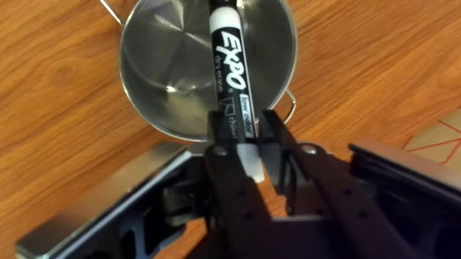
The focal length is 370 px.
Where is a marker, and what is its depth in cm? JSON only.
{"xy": [231, 81], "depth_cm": 17.7}
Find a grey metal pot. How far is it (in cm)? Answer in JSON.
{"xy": [164, 50], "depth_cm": 23.0}
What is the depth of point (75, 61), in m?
0.241
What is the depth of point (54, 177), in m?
0.269
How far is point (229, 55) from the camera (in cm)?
18.1
